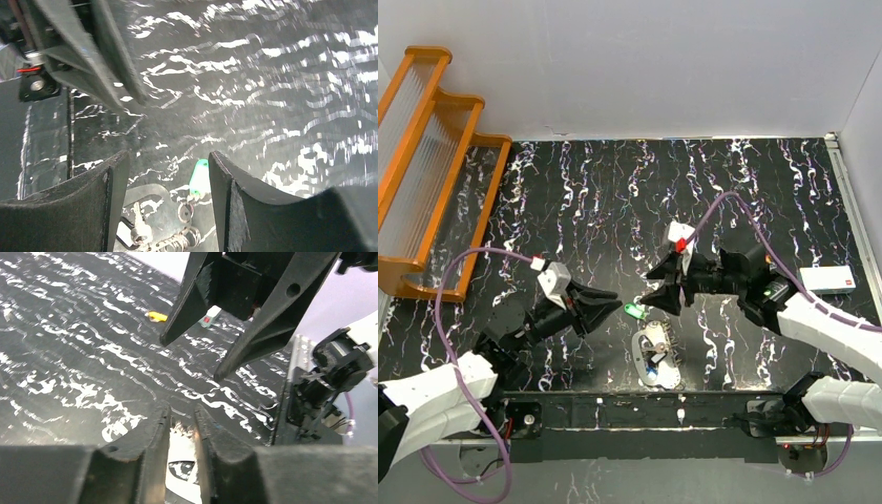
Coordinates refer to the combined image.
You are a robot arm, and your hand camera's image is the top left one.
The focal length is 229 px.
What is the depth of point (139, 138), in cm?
33.6
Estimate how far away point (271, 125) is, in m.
0.328
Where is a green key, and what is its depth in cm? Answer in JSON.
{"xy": [200, 176], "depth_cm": 30.6}
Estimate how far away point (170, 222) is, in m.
0.285
